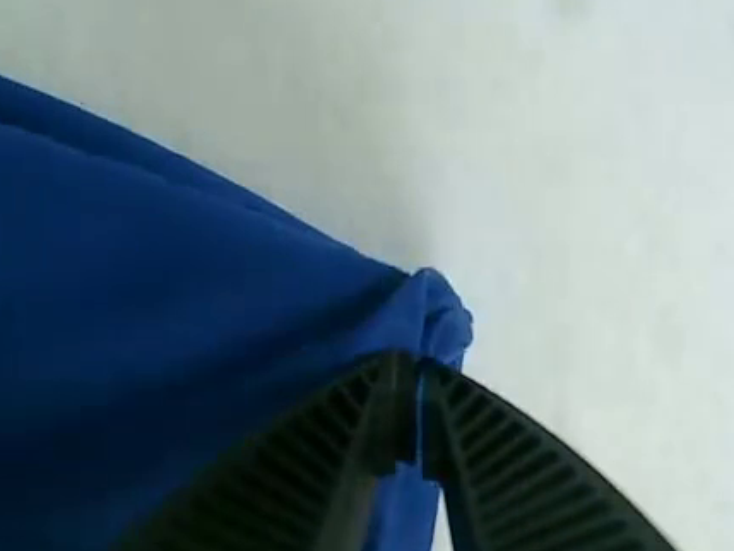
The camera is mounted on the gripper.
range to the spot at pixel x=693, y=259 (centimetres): 15.8
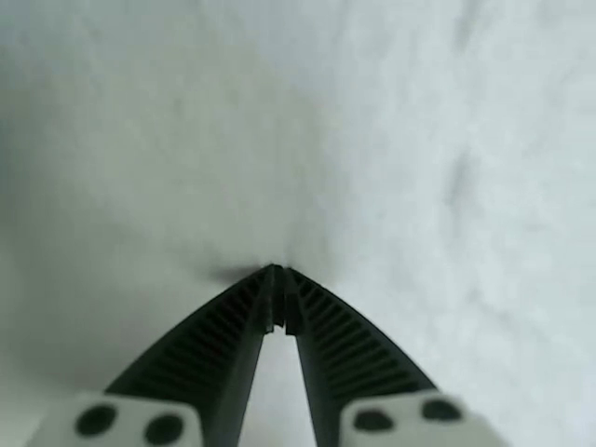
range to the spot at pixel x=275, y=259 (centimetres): 14.9
